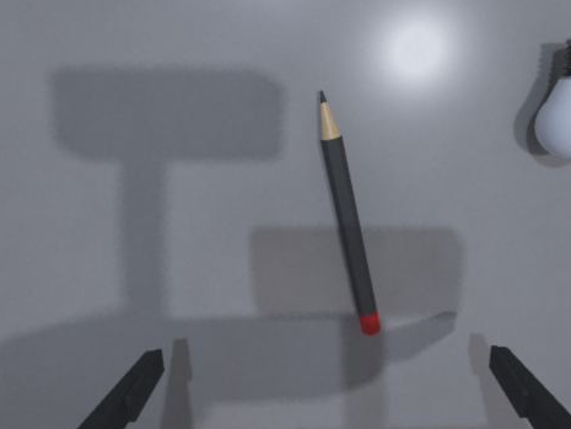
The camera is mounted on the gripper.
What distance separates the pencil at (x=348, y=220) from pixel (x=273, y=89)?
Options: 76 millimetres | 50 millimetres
50 millimetres
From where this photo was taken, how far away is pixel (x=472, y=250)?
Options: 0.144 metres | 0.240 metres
0.144 metres
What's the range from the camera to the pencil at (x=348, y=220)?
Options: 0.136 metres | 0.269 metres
0.136 metres
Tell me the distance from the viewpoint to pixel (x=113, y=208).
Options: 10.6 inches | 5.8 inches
5.8 inches
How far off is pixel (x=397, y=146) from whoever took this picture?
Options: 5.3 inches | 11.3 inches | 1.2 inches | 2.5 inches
5.3 inches
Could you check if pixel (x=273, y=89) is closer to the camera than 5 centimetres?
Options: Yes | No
No
